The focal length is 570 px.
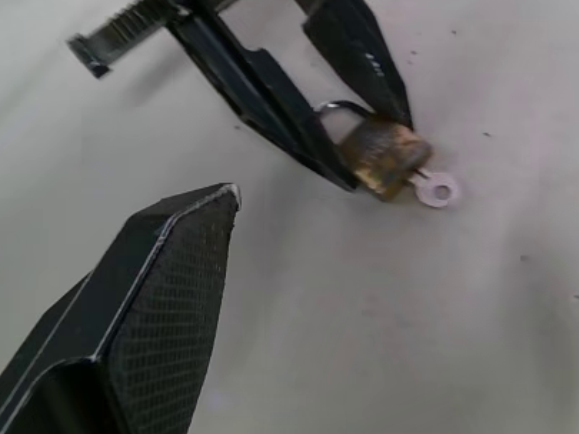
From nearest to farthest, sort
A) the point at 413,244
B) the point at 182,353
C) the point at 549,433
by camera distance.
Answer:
the point at 182,353
the point at 549,433
the point at 413,244

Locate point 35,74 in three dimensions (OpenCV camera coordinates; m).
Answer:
(-0.094, -0.053, 0.215)

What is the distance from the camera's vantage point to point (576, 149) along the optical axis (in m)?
0.15

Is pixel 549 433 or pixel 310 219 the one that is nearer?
pixel 549 433

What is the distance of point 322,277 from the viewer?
151 mm

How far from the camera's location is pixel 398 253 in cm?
15.1

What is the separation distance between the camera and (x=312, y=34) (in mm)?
175

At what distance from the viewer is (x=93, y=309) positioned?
6.6 cm

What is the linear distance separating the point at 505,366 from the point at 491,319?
0.040ft

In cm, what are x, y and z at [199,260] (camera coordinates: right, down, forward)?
(-1.3, 0.6, 8.6)

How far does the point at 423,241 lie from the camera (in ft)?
0.50

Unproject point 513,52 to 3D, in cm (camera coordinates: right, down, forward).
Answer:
(7.2, -5.3, 17.3)

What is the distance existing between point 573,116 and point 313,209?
81 millimetres

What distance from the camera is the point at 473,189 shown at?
155mm

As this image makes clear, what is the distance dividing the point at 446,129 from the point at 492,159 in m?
0.02

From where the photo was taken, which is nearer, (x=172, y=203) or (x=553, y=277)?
(x=172, y=203)

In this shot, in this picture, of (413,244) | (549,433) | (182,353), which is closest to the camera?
(182,353)

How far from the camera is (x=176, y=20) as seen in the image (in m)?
0.15

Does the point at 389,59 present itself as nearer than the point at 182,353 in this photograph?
No

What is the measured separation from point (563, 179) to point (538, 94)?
0.100ft

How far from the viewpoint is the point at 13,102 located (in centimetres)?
21.2

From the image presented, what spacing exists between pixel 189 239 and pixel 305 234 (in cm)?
7.8

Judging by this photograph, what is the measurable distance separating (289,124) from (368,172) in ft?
0.09
